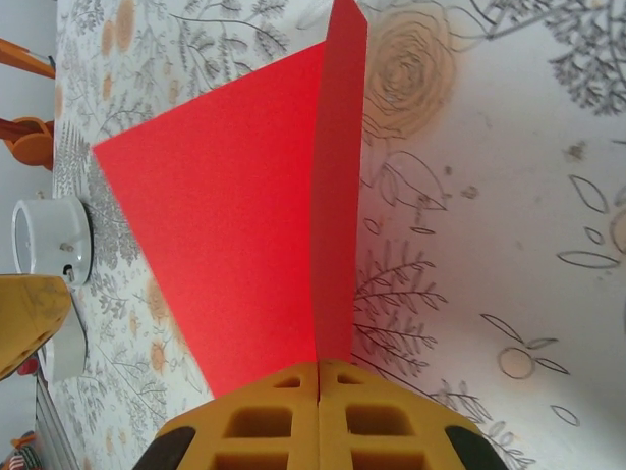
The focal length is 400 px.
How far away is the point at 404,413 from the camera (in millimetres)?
69

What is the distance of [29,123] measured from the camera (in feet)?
1.680

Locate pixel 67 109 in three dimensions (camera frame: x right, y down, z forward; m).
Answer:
(-0.260, -0.133, 0.424)

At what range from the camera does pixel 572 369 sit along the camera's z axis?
0.091 m

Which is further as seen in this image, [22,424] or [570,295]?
[22,424]

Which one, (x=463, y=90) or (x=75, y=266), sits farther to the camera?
(x=75, y=266)

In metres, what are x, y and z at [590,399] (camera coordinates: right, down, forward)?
(0.062, 0.037, 0.089)

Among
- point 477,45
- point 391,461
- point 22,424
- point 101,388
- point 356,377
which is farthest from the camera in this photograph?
point 22,424

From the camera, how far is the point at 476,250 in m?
0.107

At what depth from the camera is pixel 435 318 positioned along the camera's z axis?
0.117 meters

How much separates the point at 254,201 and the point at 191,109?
0.095 feet

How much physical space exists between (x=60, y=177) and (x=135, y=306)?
25.5 cm

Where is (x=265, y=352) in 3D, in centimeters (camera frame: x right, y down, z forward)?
(-1.4, 3.4, 11.7)

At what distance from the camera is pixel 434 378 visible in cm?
11.7

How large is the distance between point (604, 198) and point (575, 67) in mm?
30

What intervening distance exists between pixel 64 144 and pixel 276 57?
369mm

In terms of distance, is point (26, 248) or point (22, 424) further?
point (22, 424)

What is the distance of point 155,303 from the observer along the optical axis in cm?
26.5

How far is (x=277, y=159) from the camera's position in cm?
10.4

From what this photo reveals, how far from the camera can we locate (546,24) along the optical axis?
0.307 feet

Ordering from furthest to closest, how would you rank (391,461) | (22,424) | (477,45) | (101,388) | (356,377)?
(22,424), (101,388), (477,45), (356,377), (391,461)

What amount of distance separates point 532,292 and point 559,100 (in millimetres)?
46

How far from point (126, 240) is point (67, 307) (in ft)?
0.374
